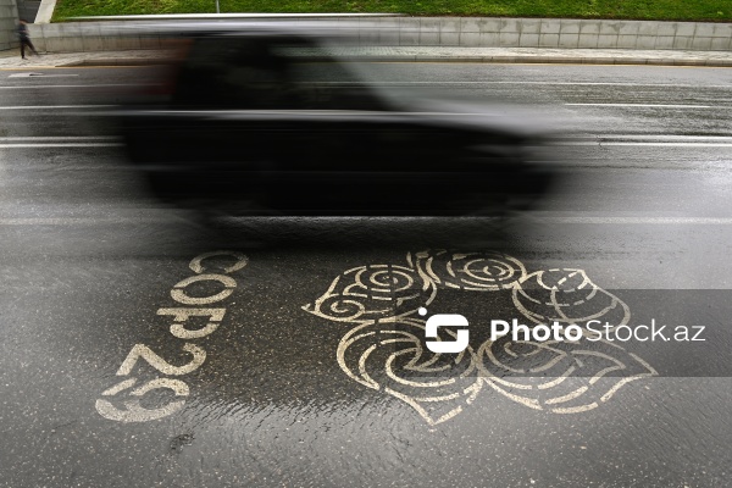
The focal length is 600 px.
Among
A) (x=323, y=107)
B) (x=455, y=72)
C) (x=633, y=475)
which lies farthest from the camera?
(x=455, y=72)

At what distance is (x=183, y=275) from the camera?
4633mm

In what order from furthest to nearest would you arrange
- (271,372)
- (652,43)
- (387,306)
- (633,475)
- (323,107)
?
(652,43) > (323,107) > (387,306) > (271,372) > (633,475)

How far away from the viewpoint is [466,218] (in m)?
5.71

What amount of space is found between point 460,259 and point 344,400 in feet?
6.52

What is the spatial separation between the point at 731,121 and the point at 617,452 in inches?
355

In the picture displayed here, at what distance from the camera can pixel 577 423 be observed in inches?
123

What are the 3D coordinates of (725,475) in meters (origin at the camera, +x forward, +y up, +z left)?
(2.82, -1.08, -1.68)

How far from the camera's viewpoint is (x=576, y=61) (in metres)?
17.0

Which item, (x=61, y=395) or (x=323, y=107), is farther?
(x=323, y=107)

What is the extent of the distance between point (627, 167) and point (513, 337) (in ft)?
14.5

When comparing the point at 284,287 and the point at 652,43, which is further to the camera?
the point at 652,43

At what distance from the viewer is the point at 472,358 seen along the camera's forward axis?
3668mm

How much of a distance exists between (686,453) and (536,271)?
1.97 m

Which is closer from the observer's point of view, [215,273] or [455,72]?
[215,273]

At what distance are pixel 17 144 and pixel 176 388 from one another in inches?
253

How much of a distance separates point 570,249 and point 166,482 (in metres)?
3.70

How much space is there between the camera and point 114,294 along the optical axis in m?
4.36

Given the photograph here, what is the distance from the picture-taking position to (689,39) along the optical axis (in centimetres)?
1903

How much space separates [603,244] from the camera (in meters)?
5.23

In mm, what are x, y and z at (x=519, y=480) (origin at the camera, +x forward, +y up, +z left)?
(2783, -1087, -705)

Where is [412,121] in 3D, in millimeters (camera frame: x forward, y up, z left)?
(4984, 1011, -387)

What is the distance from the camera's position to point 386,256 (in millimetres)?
4941
